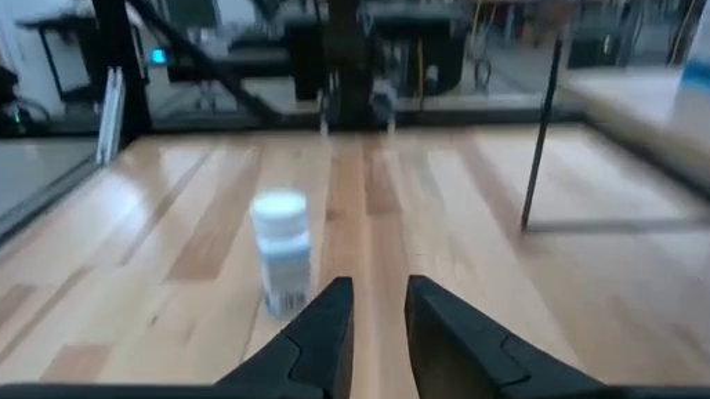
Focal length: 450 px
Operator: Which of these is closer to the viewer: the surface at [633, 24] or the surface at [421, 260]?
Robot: surface at [421, 260]
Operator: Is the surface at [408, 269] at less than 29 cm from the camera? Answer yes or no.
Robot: No.
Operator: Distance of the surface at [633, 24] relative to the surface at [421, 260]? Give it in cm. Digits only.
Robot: 347.7
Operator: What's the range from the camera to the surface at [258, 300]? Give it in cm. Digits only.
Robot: 35.0
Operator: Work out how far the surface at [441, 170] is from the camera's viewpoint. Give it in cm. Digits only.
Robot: 57.9
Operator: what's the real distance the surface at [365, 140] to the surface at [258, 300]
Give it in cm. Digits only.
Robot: 39.4
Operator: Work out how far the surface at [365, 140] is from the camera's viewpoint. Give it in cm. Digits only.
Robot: 69.3
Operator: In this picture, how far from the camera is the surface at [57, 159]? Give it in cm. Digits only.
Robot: 65.7
